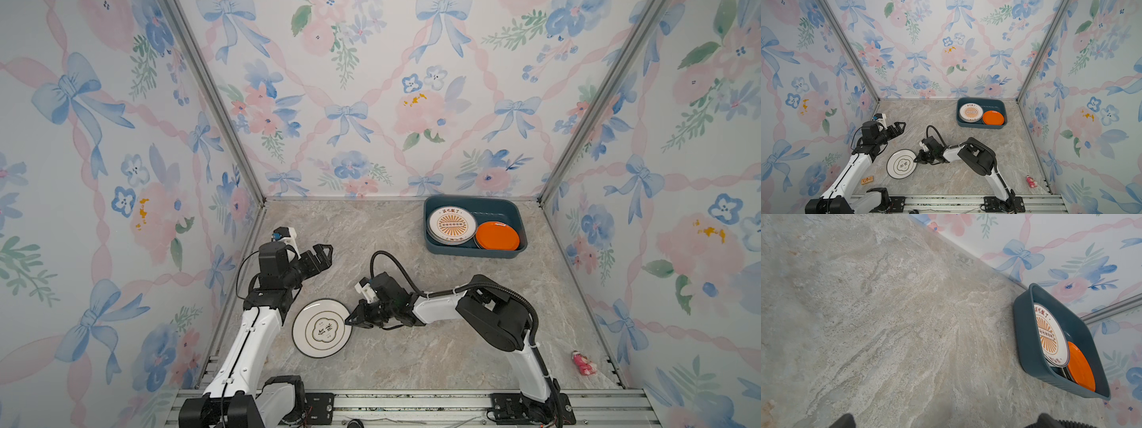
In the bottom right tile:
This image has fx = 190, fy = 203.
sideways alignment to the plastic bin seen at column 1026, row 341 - Right by 187 mm
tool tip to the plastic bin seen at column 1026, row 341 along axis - 309 mm
